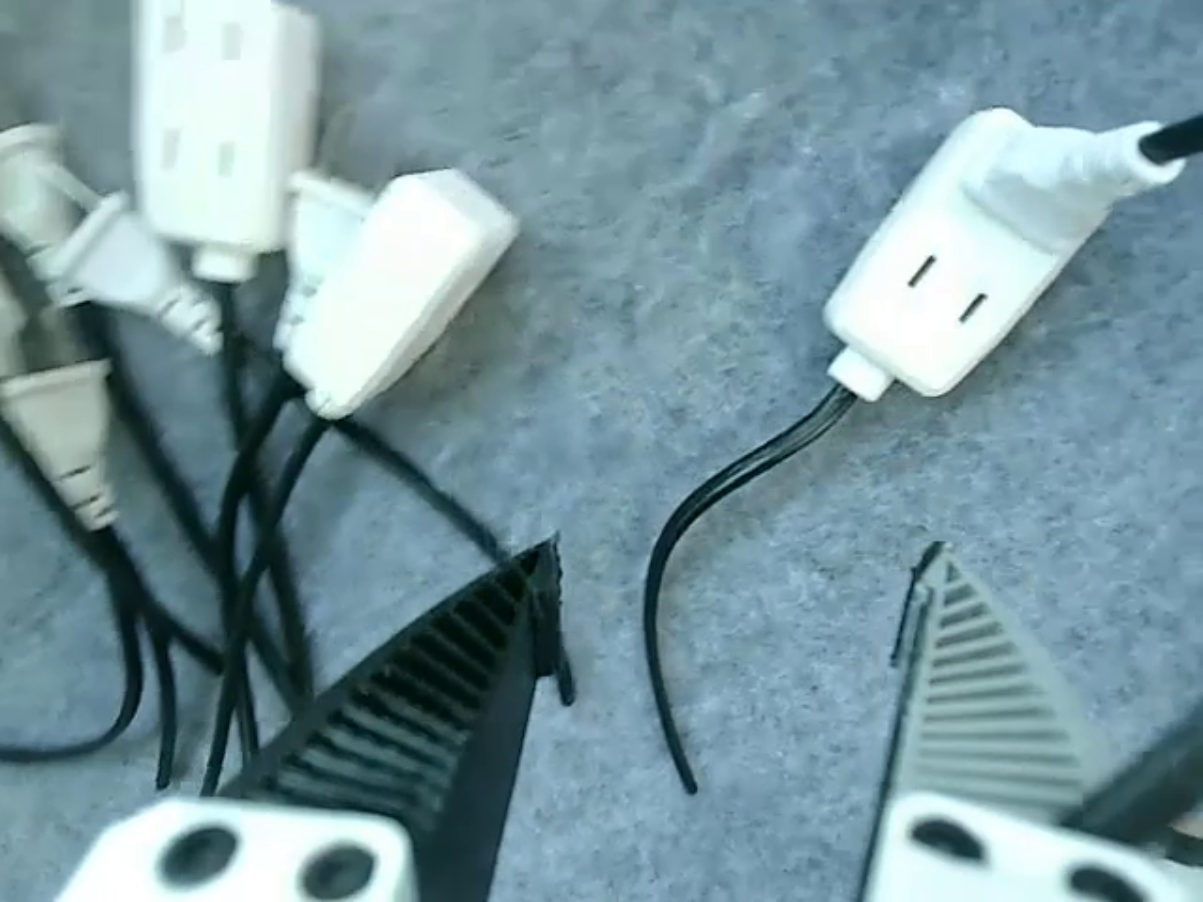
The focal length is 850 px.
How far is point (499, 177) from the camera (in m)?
0.208
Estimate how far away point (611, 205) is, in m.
0.204
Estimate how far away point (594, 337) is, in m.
0.210
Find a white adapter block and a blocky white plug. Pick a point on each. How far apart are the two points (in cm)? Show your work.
White adapter block: pixel (437, 233), depth ≈ 17.2 cm
Blocky white plug: pixel (228, 66), depth ≈ 17.7 cm
Difference in the image plane ≈ 5.7 cm
Depth difference = 17.7 - 17.2 = 0.5 cm
Distance = sqrt(difference in the image plane^2 + depth difference^2) = sqrt(5.7^2 + 0.5^2) = 5.7 cm
